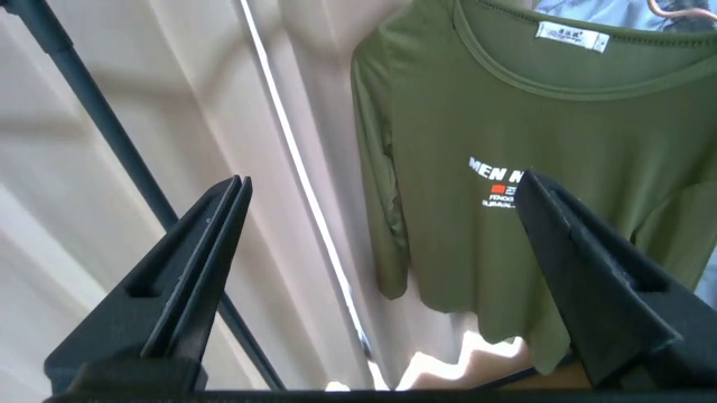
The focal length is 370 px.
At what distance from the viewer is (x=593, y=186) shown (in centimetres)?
39.8

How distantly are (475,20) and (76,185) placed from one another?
534 millimetres

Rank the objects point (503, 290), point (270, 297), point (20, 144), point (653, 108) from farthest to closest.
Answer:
point (270, 297) > point (503, 290) > point (20, 144) > point (653, 108)

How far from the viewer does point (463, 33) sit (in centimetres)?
31.9

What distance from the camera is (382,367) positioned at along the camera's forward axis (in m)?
0.97

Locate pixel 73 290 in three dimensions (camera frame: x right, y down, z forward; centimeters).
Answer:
(-47.3, 14.9, 60.9)

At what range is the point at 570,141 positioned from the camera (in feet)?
1.26

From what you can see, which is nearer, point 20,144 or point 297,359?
point 20,144

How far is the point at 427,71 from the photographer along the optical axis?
0.35 metres

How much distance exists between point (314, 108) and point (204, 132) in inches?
6.81

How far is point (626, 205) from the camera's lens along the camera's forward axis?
0.39 metres

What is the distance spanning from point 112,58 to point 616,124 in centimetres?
55.2

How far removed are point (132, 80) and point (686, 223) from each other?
2.084 ft

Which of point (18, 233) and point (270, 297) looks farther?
point (270, 297)

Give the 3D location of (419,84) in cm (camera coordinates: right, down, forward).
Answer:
(6.6, -12.0, 37.0)

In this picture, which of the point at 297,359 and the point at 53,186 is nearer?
the point at 53,186

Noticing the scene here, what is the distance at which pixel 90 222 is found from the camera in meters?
0.54

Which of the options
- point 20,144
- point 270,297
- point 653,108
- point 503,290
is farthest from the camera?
point 270,297

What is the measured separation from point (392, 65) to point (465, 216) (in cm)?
27.1

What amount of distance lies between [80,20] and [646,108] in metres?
0.58

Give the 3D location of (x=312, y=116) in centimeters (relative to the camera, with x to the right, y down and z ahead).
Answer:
(-6.1, -12.3, 52.5)

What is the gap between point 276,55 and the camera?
0.46 m

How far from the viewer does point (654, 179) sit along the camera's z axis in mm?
357
